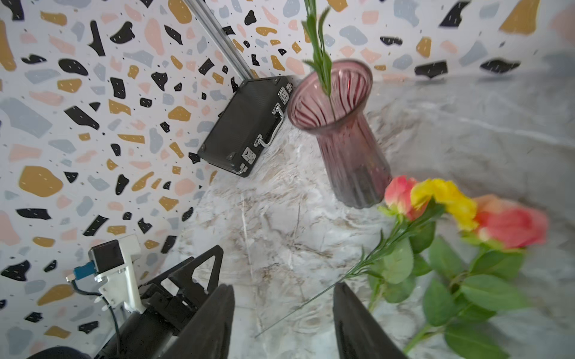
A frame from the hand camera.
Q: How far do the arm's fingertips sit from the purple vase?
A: Roughly 212 millimetres
